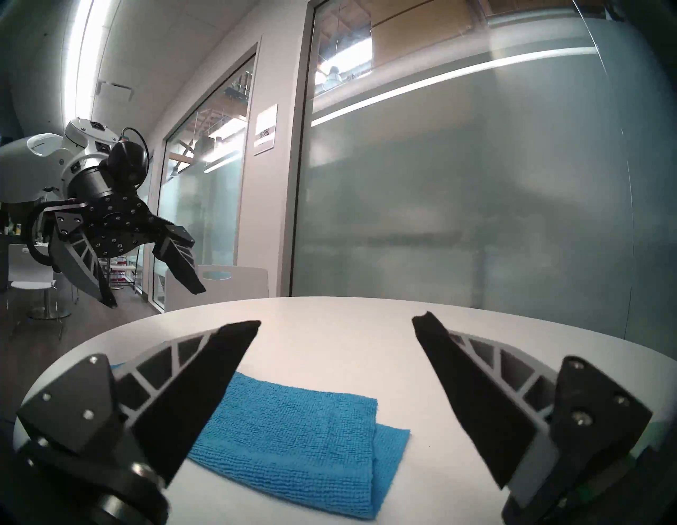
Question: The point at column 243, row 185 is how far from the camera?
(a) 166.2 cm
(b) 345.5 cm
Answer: (a)

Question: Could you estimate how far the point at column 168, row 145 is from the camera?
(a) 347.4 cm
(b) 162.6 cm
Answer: (a)

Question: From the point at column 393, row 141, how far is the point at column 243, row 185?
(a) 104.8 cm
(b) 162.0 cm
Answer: (a)

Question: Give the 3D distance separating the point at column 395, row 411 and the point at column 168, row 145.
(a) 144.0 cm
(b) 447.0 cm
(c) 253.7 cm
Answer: (b)

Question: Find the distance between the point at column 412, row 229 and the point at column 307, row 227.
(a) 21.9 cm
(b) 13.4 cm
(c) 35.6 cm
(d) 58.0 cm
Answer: (d)

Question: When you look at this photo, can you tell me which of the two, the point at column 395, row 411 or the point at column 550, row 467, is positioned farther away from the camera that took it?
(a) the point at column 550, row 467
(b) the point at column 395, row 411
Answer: (b)

